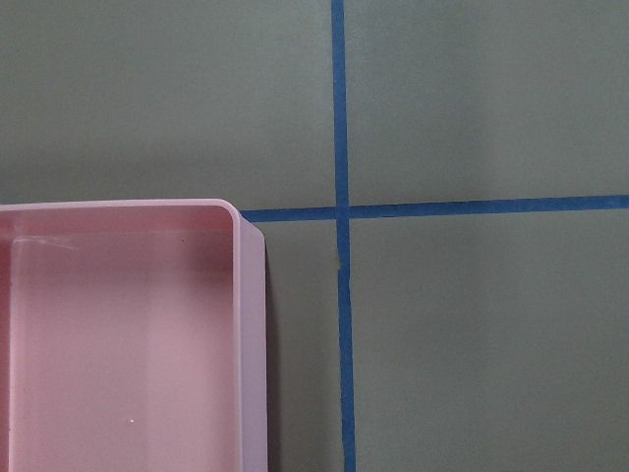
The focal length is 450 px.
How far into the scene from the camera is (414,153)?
362 mm

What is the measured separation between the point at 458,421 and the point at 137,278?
280 mm

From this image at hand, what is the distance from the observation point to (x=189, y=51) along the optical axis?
38.7 cm

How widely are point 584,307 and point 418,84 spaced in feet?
0.703

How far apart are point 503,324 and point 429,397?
0.080 m

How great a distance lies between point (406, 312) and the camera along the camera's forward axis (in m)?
0.356

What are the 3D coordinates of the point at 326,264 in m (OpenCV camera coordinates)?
(0.009, 0.024, 0.365)

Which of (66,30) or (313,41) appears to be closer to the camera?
(313,41)

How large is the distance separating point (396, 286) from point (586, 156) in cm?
17.6

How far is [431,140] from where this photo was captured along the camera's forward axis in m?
0.361

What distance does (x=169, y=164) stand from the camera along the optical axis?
1.256 feet

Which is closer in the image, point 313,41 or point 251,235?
point 251,235

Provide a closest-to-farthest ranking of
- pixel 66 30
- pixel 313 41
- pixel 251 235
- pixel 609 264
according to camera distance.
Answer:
pixel 251 235
pixel 609 264
pixel 313 41
pixel 66 30

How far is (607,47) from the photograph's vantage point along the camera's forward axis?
1.151 ft

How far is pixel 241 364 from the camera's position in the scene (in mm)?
265

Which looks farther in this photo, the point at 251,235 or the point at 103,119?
the point at 103,119

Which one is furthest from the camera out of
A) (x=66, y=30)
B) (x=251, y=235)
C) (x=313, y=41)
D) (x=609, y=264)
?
(x=66, y=30)

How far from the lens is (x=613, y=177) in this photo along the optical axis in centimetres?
34.5

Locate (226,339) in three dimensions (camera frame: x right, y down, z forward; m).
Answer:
(-0.072, 0.085, 0.367)

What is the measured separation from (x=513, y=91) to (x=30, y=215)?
1.198ft

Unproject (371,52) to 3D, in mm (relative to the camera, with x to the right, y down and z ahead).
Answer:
(45, -148, 370)

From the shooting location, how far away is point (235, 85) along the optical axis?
0.381 meters

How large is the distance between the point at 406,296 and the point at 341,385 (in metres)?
0.087
